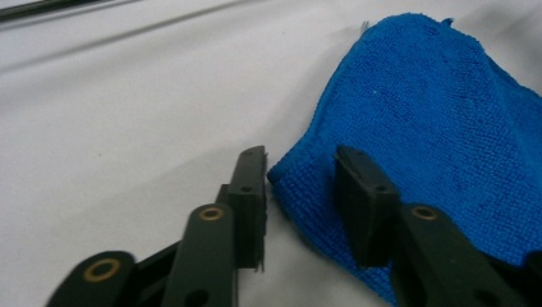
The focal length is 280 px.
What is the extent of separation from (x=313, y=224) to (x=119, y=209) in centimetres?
6.8

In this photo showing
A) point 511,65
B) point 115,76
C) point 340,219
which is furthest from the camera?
point 511,65

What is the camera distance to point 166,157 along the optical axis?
0.110 metres

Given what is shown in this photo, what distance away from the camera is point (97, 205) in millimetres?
97

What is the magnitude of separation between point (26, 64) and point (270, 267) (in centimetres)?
12.7

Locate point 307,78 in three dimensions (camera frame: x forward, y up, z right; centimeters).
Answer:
(14.5, 3.9, 1.9)

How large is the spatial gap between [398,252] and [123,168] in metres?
0.096

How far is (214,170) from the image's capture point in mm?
112

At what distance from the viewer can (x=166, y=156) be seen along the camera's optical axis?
0.110m

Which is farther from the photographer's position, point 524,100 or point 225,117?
point 524,100

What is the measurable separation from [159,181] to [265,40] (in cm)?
9.2

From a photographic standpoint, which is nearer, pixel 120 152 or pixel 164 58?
pixel 120 152

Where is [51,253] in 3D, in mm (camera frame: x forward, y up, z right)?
(88, -32, -71)

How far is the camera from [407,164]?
0.374 ft

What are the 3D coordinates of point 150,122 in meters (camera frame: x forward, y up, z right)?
(0.114, 0.013, -0.050)

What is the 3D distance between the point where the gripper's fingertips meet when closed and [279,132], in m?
0.023

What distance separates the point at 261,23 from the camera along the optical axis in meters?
0.153

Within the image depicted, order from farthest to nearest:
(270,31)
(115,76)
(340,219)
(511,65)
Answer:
(511,65)
(270,31)
(115,76)
(340,219)

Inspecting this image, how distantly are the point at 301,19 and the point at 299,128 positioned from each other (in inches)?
2.91

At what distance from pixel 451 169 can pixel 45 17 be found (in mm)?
190

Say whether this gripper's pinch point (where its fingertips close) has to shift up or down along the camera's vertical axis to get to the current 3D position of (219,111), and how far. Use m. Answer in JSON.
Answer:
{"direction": "up", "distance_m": 0.026}

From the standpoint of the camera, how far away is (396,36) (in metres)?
0.148

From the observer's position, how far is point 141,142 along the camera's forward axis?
110 mm

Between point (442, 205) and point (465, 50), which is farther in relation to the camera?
point (465, 50)

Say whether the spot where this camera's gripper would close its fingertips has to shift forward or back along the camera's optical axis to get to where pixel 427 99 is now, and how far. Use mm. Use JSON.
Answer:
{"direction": "forward", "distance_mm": 23}

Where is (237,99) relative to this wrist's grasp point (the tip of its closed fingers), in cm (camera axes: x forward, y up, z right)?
(1.5, 3.3, -2.5)

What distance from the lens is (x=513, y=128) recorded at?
0.412 feet
